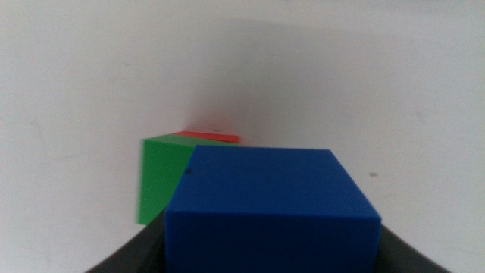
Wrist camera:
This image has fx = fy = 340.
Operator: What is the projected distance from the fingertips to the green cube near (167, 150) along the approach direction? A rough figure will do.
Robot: 6 cm.
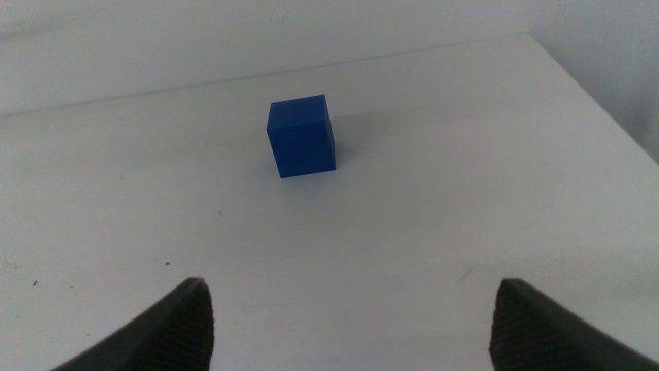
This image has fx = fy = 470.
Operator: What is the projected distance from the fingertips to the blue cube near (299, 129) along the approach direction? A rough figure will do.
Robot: 28 cm.
